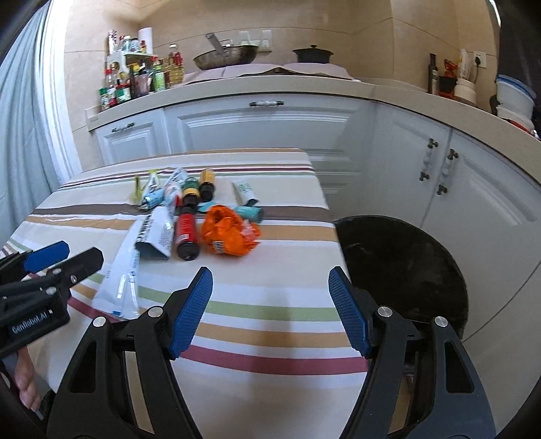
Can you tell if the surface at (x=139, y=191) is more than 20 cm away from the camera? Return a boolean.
True

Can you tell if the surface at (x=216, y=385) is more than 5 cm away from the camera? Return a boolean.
True

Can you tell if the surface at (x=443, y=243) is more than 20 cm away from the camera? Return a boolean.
True

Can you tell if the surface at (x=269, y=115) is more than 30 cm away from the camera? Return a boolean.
True

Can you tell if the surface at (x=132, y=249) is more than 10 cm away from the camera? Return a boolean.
True

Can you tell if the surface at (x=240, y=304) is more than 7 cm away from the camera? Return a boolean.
True

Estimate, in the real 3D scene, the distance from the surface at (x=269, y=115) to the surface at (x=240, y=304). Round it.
69 cm.

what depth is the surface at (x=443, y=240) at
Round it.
39 cm.

